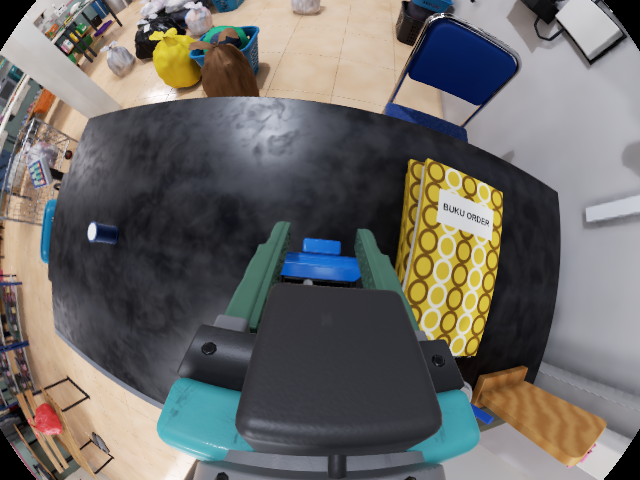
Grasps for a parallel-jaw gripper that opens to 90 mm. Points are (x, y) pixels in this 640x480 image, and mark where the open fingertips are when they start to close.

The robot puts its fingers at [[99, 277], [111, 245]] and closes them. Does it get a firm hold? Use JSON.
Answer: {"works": false, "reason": "slips"}

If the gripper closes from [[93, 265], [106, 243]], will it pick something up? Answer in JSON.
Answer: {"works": false, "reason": "finger_hits_object"}

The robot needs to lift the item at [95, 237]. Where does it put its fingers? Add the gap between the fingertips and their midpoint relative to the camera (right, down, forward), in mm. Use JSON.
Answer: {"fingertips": [[103, 249], [107, 218]], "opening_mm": 51, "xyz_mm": [-349, -10, 245]}

